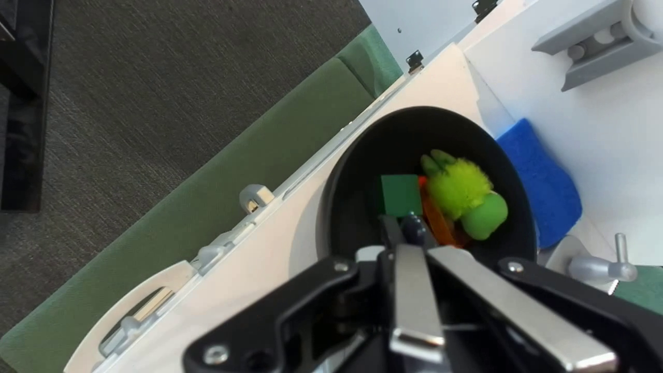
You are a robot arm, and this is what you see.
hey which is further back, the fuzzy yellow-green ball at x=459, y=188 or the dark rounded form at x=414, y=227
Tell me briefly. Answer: That's the fuzzy yellow-green ball.
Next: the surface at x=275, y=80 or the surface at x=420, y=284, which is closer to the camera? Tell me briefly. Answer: The surface at x=420, y=284, by the look of it.
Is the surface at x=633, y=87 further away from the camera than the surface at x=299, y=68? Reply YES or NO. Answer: NO
